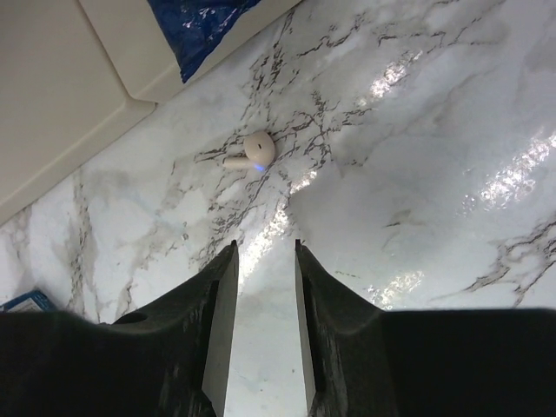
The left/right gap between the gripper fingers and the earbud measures four millimetres to the left.
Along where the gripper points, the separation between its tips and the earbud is fifty-four millimetres.
